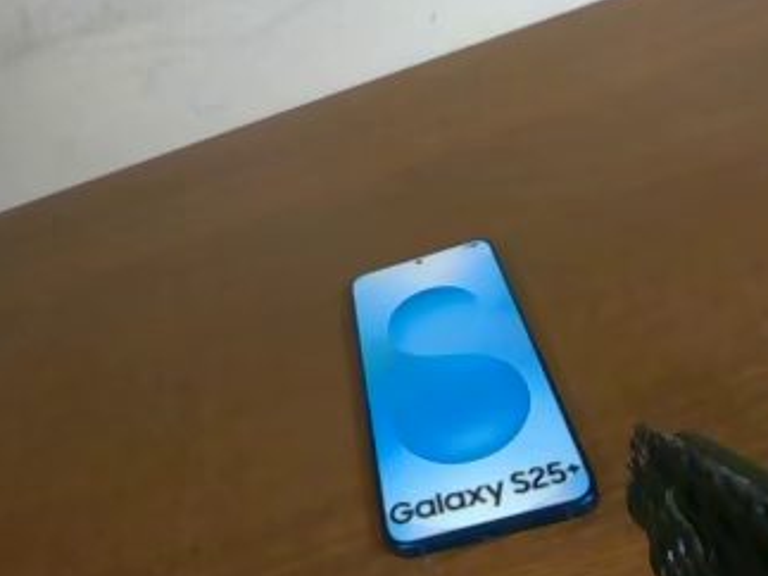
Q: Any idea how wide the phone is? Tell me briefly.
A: That'd be about 7.4 centimetres.
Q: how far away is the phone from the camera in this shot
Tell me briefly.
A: 28.1 centimetres, roughly.
